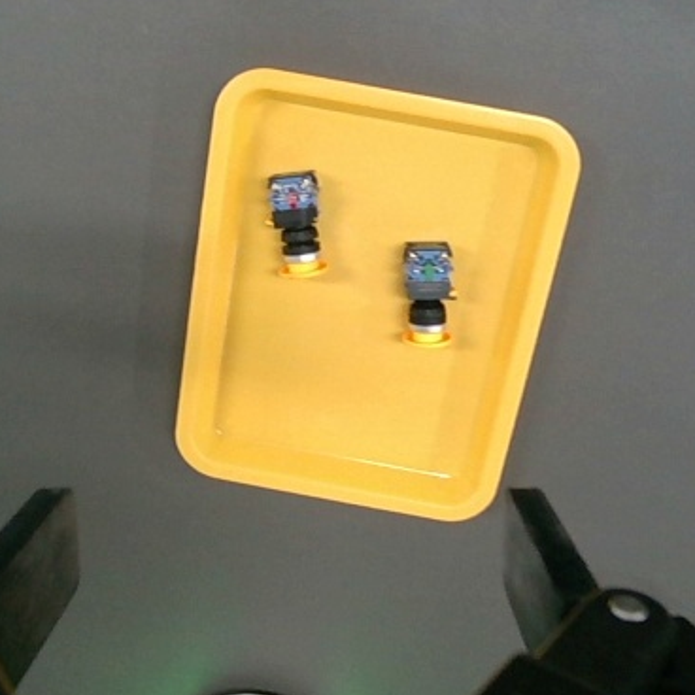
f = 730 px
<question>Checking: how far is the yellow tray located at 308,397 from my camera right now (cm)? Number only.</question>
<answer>61.1</answer>
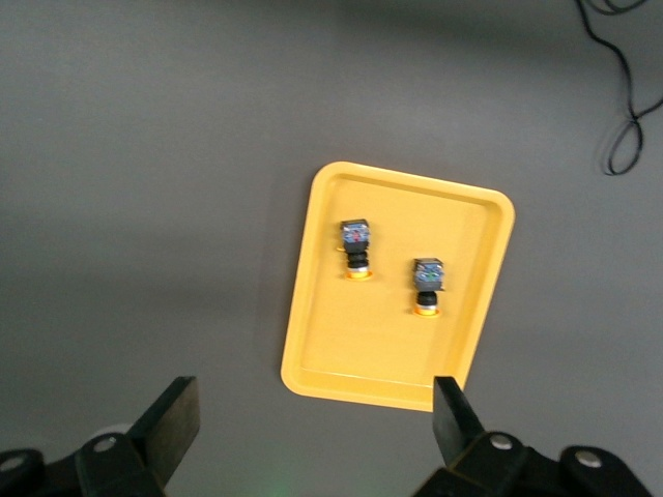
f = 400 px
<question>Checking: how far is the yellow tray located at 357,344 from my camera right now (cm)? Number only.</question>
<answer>58.8</answer>
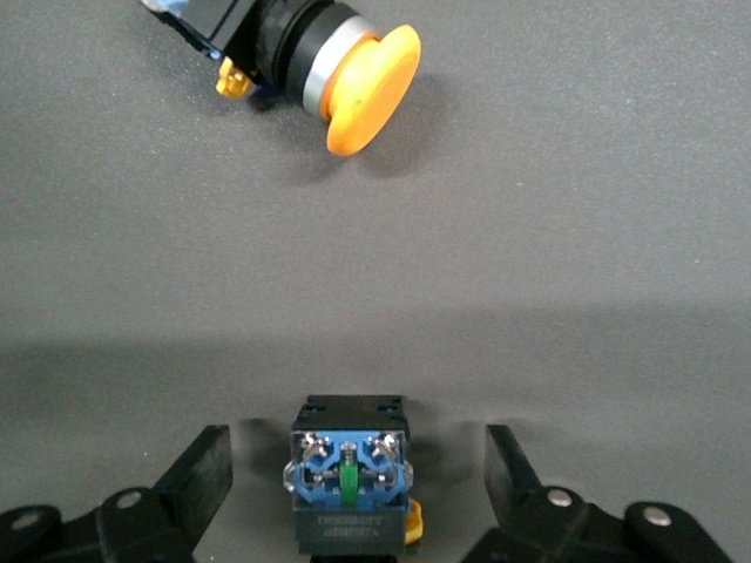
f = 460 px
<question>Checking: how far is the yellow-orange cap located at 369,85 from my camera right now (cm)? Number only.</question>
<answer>11.1</answer>
